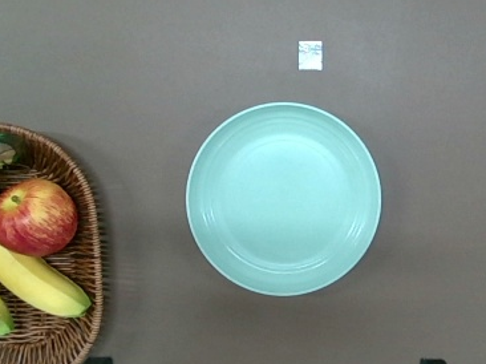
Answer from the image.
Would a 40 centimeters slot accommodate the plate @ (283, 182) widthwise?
Yes

